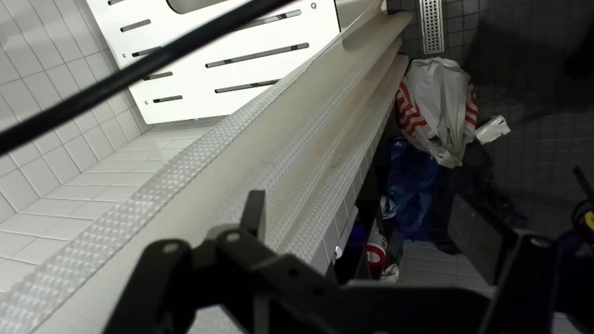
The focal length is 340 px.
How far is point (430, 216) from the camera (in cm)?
187.2
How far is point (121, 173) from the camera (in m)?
1.19
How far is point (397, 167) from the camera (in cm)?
165.4
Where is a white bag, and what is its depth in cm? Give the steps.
Pixel: (436, 96)
Endpoints: (418, 148), (459, 67)
Apparent size = sqrt((459 - 418)**2 + (148 - 67)**2) = 91 px
Real size ~ 36.5 cm
Depth = focal length * real size / apparent size = 340 * 36.5 / 91 = 136.4 cm
